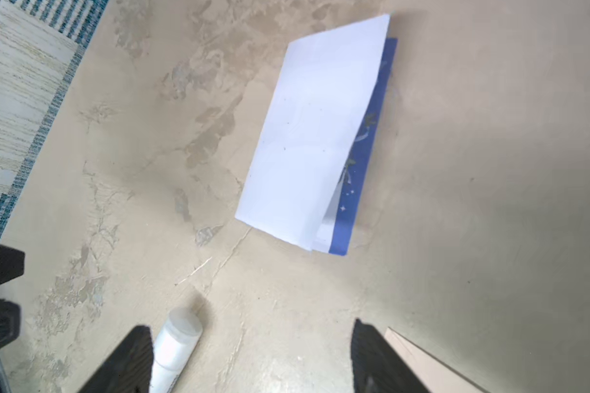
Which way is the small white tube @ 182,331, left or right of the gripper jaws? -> Looks like left.
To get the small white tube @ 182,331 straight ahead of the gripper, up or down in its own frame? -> Shift down.
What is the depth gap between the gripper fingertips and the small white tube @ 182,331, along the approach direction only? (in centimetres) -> About 8.1 cm, forward only.
